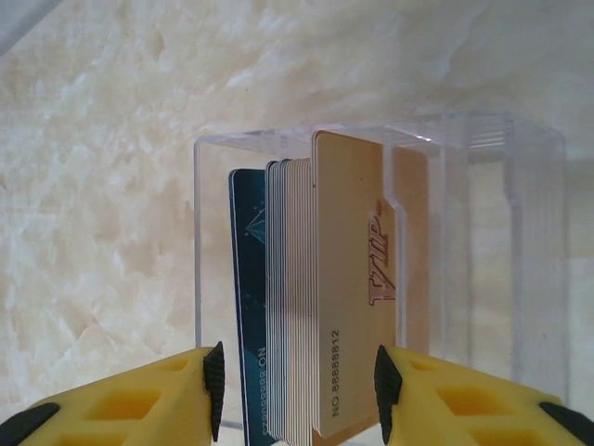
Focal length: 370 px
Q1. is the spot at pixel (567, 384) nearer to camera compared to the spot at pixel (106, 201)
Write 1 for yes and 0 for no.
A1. 1

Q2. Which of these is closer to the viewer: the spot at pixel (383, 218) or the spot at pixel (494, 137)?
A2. spot at pixel (383, 218)

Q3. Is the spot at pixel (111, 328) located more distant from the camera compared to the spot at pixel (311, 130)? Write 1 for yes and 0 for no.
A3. 1

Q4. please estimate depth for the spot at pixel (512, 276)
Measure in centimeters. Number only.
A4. 13.8

